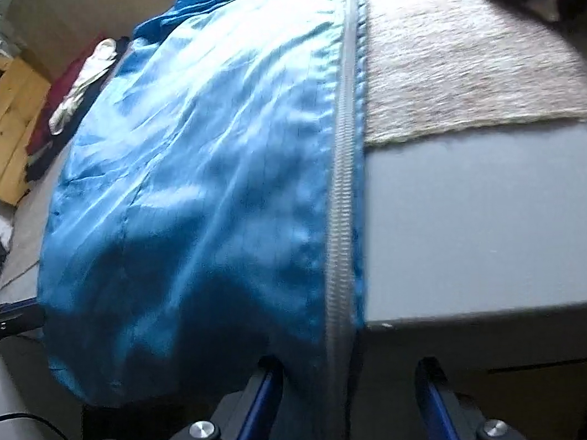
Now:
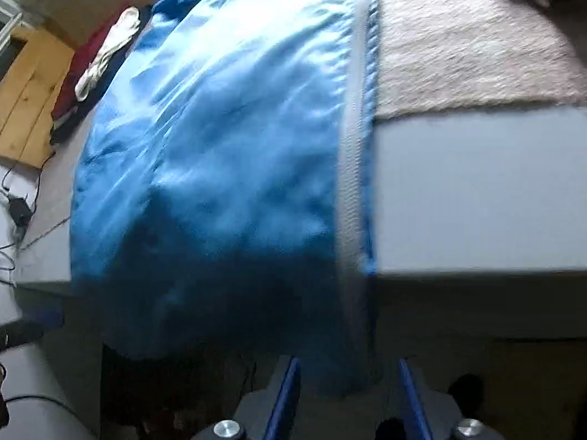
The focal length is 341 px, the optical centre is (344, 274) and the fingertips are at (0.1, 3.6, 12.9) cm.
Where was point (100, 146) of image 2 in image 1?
[78, 169]
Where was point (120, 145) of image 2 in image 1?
[98, 168]
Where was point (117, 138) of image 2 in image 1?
[96, 161]
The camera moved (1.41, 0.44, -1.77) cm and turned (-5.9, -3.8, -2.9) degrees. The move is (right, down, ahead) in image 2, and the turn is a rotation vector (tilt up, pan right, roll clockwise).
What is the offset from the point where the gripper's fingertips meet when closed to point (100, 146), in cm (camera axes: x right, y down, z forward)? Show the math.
Match in image 1: (78, 169)
Lens distortion: too large to triangulate
Estimated depth ~ 20.3 cm
Right of the camera ~ -19.3 cm
Down from the camera ~ -10.1 cm
Offset = (right, down, depth) - fingertips = (-19.3, -10.1, 20.3) - (0.1, 3.6, 12.9) = (-19.4, -13.7, 7.4) cm
Would closing now pinch that exact spot? no
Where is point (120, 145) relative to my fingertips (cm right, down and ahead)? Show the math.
Match in image 1: (98, 168)
Lens distortion: too large to triangulate
Estimated depth ~ 19.8 cm
Right of the camera ~ -16.6 cm
Down from the camera ~ -9.6 cm
Offset = (right, down, depth) - fingertips = (-16.6, -9.6, 19.8) - (0.1, 3.6, 12.9) = (-16.7, -13.2, 6.9) cm
Would closing now pinch that exact spot? no
